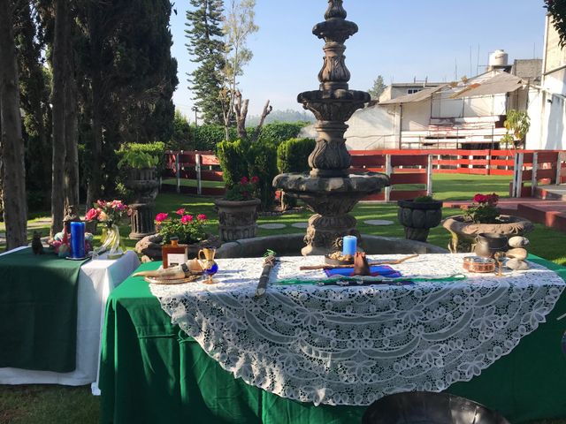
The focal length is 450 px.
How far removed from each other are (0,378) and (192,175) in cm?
1403

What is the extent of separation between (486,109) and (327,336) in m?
34.1

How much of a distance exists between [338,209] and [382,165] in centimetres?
1034

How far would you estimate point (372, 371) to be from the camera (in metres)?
2.73

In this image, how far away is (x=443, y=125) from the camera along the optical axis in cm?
3391

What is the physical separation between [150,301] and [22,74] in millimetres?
12551

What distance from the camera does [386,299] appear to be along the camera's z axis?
2.71 meters

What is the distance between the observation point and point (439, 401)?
2.07 meters

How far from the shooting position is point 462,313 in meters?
2.75

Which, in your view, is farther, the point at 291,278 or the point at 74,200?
the point at 74,200

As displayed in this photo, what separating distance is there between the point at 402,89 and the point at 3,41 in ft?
128

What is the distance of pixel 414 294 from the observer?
2723 mm

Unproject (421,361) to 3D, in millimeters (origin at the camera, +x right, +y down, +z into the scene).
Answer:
(850, 921, 2746)

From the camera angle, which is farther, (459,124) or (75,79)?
(459,124)

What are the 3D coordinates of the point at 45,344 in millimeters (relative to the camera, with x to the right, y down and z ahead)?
(-1876, 1045, 3533)

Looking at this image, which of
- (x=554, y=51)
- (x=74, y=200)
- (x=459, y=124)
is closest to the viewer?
(x=74, y=200)

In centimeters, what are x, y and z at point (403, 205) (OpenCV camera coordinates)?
(168, -9, 623)

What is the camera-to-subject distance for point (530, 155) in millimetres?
14109

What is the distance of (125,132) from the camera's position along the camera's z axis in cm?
1563

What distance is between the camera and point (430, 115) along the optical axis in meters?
34.8

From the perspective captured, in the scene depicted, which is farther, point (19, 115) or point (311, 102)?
point (19, 115)

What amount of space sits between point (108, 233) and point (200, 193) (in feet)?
40.8

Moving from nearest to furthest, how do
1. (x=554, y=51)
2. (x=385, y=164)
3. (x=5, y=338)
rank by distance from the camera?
(x=5, y=338), (x=385, y=164), (x=554, y=51)
